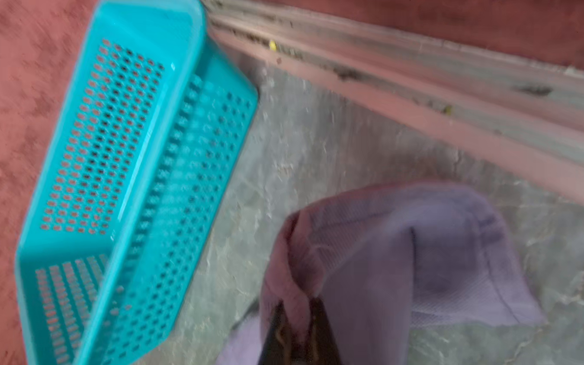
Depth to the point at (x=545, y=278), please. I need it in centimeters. Roughly 15.6 centimeters.
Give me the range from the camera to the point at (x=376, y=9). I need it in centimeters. Roughly 24.7 centimeters from the viewpoint.
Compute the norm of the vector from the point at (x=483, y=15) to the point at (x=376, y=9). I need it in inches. They're about 3.7 inches apart.
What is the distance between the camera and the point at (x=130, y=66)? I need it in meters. It's about 0.382 meters away.
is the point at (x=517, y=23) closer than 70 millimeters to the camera No
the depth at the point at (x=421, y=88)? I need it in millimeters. Estimated at 224 millimeters.
